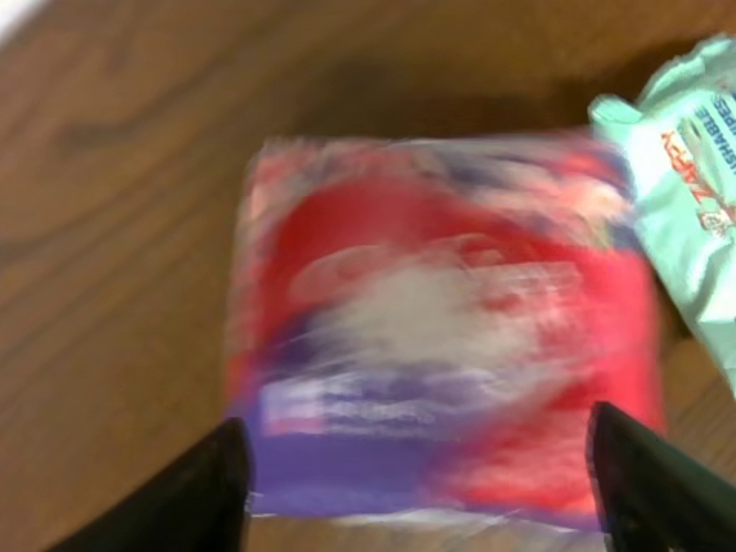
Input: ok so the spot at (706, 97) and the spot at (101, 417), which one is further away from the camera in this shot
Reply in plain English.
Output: The spot at (101, 417) is farther.
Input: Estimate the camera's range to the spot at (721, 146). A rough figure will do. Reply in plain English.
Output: The camera is 17 centimetres from the spot at (721, 146).
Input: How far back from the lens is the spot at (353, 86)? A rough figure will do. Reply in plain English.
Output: It's about 23 centimetres away.
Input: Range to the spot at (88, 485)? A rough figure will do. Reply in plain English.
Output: 23 centimetres or so.
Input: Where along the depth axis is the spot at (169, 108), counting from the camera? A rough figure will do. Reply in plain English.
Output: It's roughly 25 centimetres from the lens.
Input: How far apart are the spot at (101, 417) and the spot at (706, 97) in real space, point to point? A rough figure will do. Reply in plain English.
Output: 28 centimetres or so.
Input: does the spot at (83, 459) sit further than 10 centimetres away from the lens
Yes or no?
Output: Yes.
